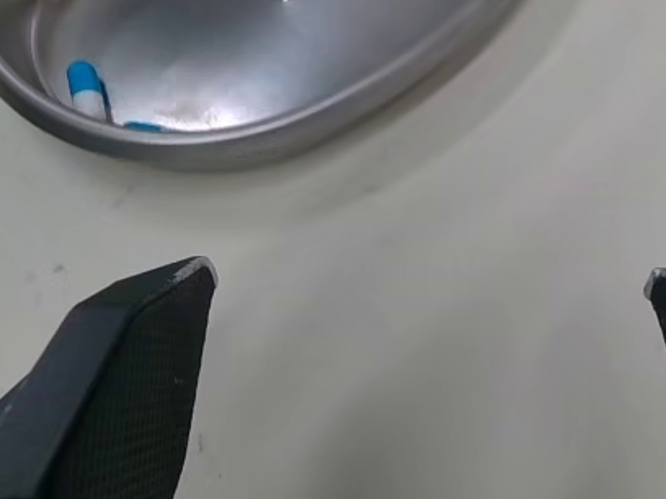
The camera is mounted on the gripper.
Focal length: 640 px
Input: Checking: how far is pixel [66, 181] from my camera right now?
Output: I'd estimate 16.4cm.
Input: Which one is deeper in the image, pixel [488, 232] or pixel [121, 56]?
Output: It's pixel [121, 56].
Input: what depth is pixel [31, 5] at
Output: 17.7cm from the camera.
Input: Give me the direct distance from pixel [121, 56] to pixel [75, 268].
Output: ~6.0cm
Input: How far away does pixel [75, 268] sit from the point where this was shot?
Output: That's 15.5cm.
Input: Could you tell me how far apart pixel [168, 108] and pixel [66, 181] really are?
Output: My estimate is 3.1cm.
